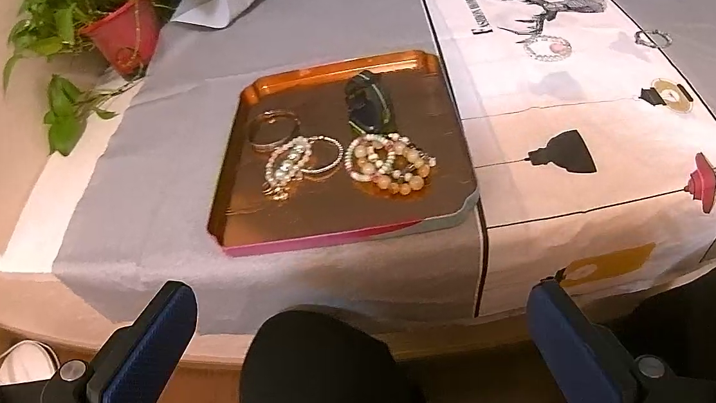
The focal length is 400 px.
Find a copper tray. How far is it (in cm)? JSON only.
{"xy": [334, 208], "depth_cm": 36.0}
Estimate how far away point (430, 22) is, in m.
0.548
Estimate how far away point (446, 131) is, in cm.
39.5
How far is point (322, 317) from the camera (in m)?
0.335
